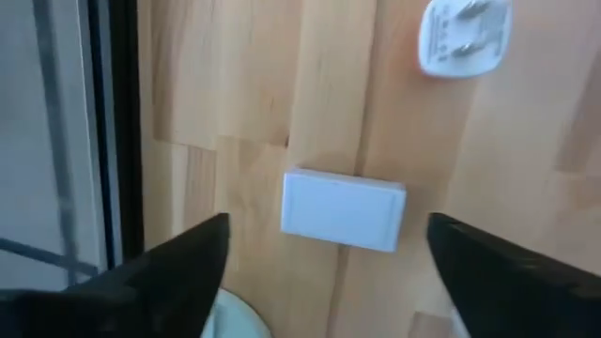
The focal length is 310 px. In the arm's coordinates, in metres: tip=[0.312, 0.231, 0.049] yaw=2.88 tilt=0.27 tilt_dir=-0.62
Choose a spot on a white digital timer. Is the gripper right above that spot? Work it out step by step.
White digital timer: at (345, 211)
Spot straight below the gripper: (348, 183)
Gap right in the image ≈ -0.002 m
Gap up in the image ≈ -0.016 m
Image right, in the arm's axes = (cos(yaw), sin(yaw)) = (cos(2.88), sin(2.88)) = (-0.966, 0.259)
Image up, in the arm's axes = (-sin(yaw), cos(yaw)) = (-0.259, -0.966)
Move = gap right × image right + gap up × image up = -0.002 × (-0.966, 0.259) + (-0.016) × (-0.259, -0.966) = (0.006, 0.015) m
Goal = tip + move = (0.312, 0.231) + (0.006, 0.015) = (0.318, 0.246) m
Length of the move = √(0.006² + 0.015²) = 0.016 m
Lined up (within 0.02 m)? 0.016 < 0.02, so yes
